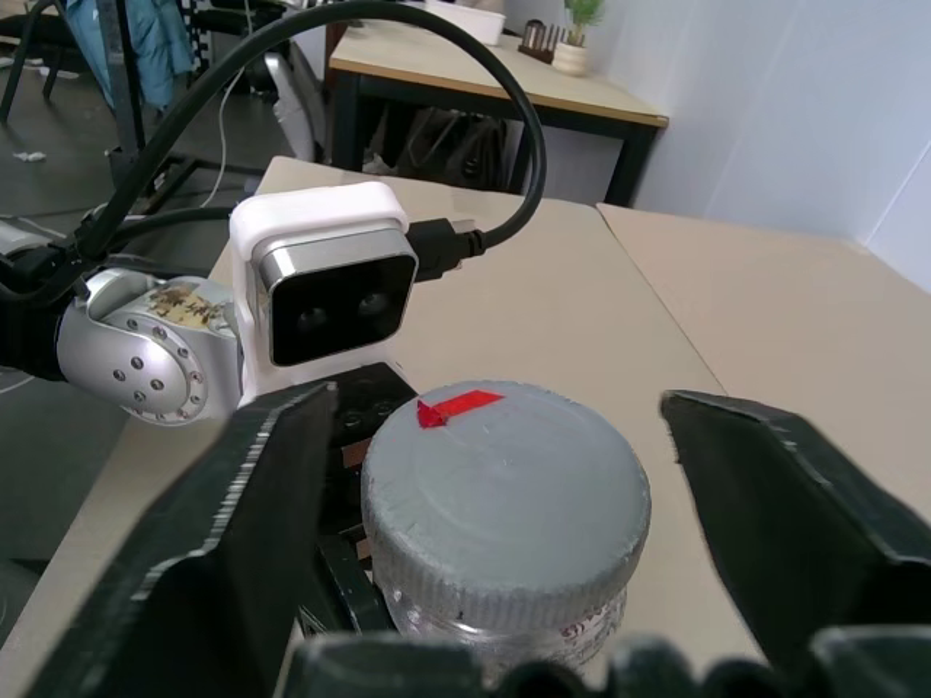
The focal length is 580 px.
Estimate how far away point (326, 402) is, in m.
0.097
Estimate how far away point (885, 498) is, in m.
0.064
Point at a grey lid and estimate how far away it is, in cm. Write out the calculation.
Position in the image: (504, 473)
Edge pixels: (364, 506), (649, 506)
Apparent size = 649 - 364 = 285 px
Real size ~ 4.8 cm
Distance = focal length * real size / apparent size = 580 * 4.8 / 285 = 9.8 cm
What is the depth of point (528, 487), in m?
0.095
